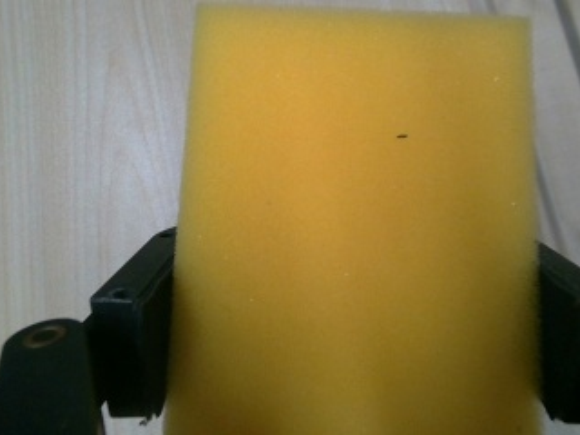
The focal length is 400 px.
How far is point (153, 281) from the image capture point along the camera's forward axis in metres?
0.07

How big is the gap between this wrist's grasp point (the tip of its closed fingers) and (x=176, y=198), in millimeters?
72

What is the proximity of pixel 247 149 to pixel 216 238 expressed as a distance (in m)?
0.02

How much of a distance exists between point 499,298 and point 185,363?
57 millimetres

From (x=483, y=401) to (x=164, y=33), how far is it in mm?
173

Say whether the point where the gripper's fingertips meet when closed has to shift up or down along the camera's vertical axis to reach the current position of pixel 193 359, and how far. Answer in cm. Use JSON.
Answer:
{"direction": "down", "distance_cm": 1.9}

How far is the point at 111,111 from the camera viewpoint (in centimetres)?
16.3

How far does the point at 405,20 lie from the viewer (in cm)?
7.2

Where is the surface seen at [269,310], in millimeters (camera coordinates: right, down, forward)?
(-4, 16, 69)

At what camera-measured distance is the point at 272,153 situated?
0.233 ft

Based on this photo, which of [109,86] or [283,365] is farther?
[109,86]

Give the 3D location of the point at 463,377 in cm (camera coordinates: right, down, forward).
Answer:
(3.1, 2.8, 6.8)

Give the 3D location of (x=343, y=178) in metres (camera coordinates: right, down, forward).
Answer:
(0.010, -0.007, 0.070)

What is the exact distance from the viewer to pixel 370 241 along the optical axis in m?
0.07

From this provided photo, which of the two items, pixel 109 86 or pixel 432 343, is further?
pixel 109 86

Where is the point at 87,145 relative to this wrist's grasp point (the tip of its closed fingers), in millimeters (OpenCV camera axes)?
(-93, -35, 49)

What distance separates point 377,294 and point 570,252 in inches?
4.47

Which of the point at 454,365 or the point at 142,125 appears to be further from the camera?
the point at 142,125

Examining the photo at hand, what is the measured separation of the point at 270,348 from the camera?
0.07 m

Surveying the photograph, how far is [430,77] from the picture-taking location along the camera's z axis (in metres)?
0.07

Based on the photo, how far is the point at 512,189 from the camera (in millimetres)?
70

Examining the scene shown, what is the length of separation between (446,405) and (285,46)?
0.231 ft

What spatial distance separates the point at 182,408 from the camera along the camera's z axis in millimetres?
70

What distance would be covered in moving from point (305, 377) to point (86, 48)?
0.550 ft

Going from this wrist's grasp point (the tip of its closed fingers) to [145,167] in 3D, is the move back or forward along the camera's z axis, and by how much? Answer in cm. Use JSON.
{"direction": "forward", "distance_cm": 4.6}
